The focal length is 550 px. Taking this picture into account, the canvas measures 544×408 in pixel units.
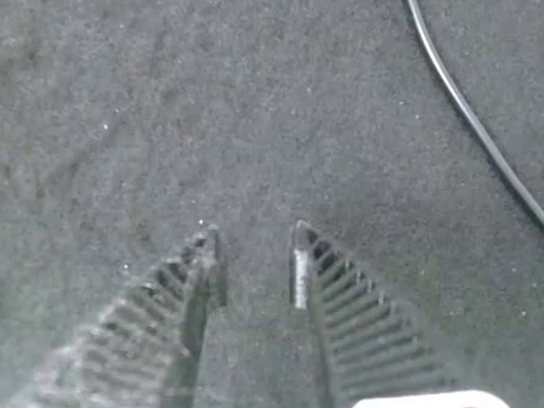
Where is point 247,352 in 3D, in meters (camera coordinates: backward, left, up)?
(-0.155, 0.007, -0.041)

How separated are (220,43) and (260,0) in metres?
0.017

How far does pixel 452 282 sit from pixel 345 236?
0.105ft

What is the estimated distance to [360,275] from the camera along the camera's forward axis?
11.6cm

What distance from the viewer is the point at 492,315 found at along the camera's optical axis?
0.155m

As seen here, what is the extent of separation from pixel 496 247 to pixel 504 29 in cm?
6.1

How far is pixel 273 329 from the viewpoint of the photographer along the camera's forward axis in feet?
0.508

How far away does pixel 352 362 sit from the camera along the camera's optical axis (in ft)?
0.316

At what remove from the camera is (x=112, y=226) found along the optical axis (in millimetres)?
155

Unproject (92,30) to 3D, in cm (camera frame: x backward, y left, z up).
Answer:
(-15.4, 5.1, 4.9)

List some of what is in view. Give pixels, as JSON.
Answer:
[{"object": "thin black cable", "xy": [476, 123]}]

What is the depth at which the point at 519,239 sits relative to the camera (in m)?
0.154

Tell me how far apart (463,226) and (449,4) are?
0.206 feet

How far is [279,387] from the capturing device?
6.10 inches

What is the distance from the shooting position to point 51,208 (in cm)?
15.5
